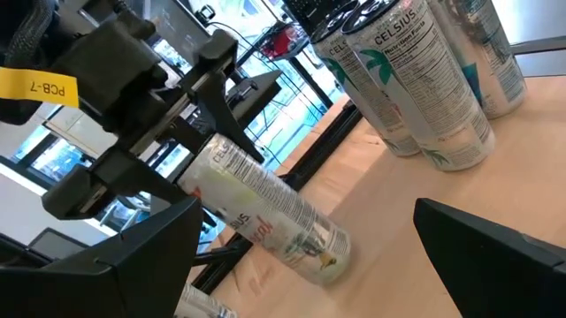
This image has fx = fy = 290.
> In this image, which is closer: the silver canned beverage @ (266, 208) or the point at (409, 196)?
The silver canned beverage @ (266, 208) is nearer the lens.
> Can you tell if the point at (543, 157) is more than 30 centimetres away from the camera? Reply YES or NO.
NO
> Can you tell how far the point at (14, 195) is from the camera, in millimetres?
2712 millimetres or so.
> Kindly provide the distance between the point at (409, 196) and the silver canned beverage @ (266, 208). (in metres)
roughly 0.139 metres
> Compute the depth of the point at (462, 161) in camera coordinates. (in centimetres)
Its depth is about 23.9 centimetres.
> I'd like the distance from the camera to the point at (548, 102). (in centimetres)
The point at (548, 102) sits about 23.7 centimetres away.
